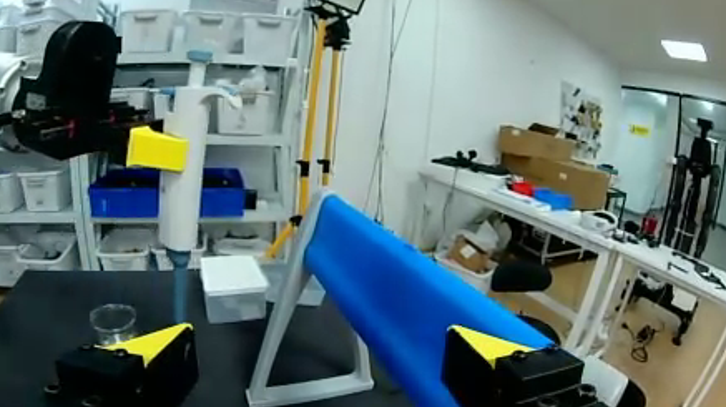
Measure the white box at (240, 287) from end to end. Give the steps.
Physical span ~ 10.3 cm
Edges: (203, 291), (266, 285)
Span in pixels = sqrt((266 - 203)**2 + (291 - 285)**2) = 63 px
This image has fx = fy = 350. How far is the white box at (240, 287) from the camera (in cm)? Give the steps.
Distance = focal length * physical span / span in pixels = 350 * 10.3 / 63 = 57.2 cm
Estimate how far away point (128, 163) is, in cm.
20.6
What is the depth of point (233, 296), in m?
0.539
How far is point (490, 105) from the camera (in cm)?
293.6
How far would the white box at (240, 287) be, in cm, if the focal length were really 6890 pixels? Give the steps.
Distance = focal length * physical span / span in pixels = 6890 * 10.3 / 63 = 1126.5 cm
